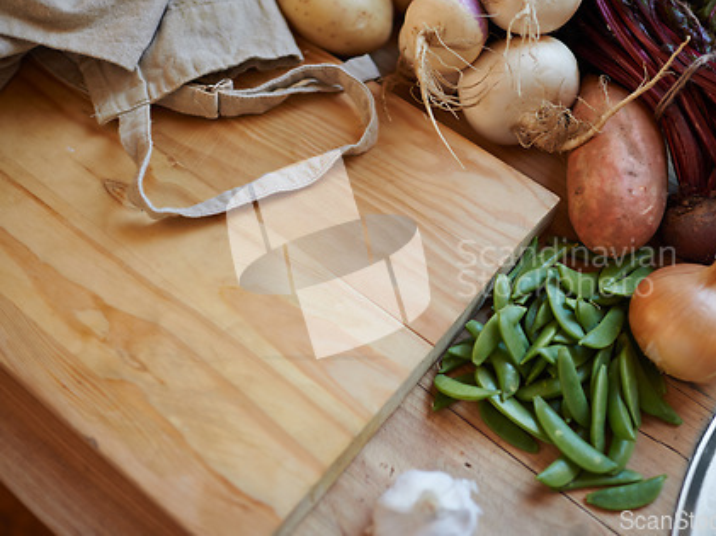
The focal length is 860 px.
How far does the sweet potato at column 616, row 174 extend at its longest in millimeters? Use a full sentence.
Taking its longest dimension, the sweet potato at column 616, row 174 measures about 124 mm.
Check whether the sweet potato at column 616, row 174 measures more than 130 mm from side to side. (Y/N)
N
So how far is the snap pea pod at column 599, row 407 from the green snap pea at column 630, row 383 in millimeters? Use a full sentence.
Between the snap pea pod at column 599, row 407 and the green snap pea at column 630, row 383, the distance is 29 mm.
